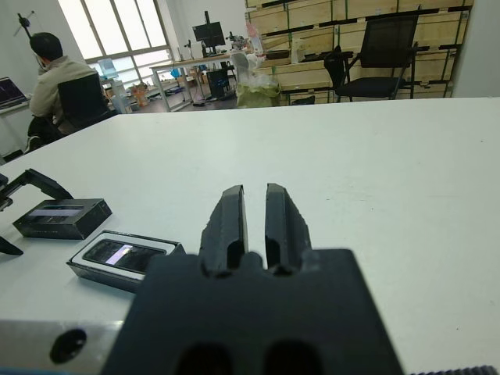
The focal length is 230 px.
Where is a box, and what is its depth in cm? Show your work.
Position in the image: (94, 269)
Opposite edges: (119, 288), (129, 234)
Size in pixels = √((129 - 119)² + (288 - 234)²) = 55 px
Physical size ≈ 5.6 cm
Distance from the camera = focal length × physical size / size in pixels = 230 × 5.6 / 55 = 23.4 cm
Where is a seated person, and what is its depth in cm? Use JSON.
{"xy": [55, 77], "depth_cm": 163.9}
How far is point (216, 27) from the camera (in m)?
3.37
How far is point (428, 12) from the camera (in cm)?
189.1
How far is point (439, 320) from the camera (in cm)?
15.1
